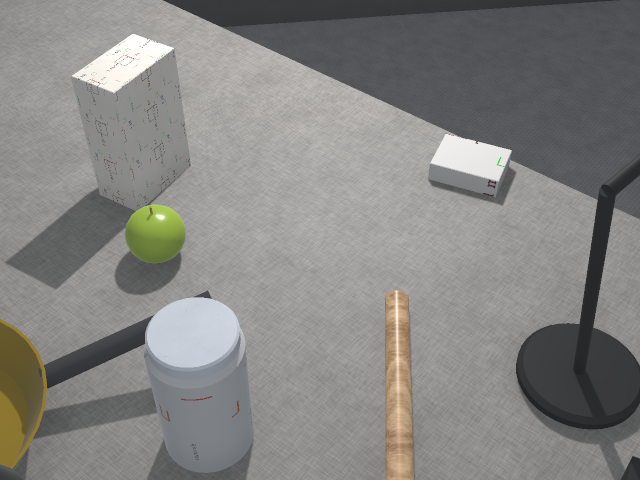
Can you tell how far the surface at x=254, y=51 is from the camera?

1.239 meters

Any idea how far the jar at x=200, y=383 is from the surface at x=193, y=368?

0.018 meters

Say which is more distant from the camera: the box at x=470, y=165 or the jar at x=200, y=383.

the box

